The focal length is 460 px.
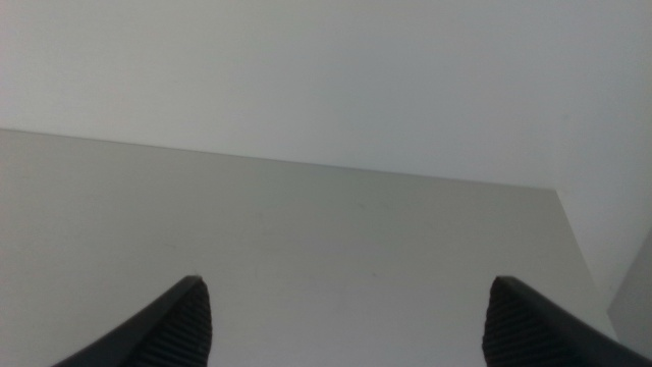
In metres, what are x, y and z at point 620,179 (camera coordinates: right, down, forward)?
(0.403, -0.004, 0.633)

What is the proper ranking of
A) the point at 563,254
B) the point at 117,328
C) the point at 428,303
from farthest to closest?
the point at 563,254, the point at 428,303, the point at 117,328

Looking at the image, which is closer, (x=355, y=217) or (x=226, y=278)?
(x=226, y=278)

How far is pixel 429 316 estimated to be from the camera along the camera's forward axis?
44.3 cm

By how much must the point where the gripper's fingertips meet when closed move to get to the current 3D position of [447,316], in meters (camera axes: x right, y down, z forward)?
(0.110, 0.097, 0.325)

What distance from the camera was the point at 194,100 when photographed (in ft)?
2.14

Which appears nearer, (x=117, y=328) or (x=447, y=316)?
(x=117, y=328)

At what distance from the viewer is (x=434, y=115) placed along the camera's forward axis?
61.3 cm

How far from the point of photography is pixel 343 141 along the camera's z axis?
0.66 meters

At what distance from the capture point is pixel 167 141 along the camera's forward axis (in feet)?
2.30

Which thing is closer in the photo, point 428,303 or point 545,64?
point 428,303

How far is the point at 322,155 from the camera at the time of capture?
673mm

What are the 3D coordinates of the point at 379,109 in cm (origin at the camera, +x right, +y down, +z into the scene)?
(7.2, -9.8, 61.9)

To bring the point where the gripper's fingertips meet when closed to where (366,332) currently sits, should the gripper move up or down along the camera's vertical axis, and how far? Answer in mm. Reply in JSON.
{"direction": "down", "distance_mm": 107}

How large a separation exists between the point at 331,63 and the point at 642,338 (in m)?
0.60

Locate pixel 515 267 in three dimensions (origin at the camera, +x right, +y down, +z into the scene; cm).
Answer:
(20.5, 9.2, 50.0)

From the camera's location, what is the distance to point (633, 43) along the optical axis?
0.53 m

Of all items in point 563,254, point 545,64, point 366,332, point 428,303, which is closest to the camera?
point 366,332

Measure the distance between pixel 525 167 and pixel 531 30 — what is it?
0.623 ft

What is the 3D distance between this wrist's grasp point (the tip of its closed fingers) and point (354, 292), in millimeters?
357

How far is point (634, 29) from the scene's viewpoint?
523mm

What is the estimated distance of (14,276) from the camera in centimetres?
47.9

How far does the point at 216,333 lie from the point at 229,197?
0.704ft

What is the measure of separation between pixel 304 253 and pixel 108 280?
20.3 cm

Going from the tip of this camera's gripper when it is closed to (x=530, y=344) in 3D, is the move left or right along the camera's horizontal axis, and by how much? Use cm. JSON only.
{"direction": "right", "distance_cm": 3.6}

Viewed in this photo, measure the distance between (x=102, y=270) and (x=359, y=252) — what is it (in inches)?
10.77

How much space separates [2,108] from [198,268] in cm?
47.1
